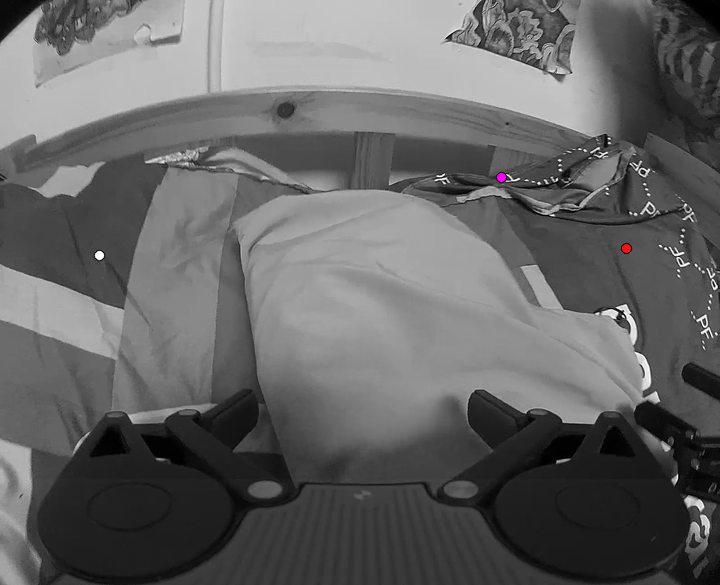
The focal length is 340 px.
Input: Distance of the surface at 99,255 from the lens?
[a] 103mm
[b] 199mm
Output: [b] 199mm
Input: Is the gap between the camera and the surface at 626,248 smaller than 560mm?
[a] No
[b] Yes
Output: [b] Yes
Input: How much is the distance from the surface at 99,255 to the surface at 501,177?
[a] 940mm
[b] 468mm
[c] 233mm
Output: [b] 468mm
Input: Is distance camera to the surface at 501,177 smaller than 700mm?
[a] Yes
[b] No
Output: [a] Yes
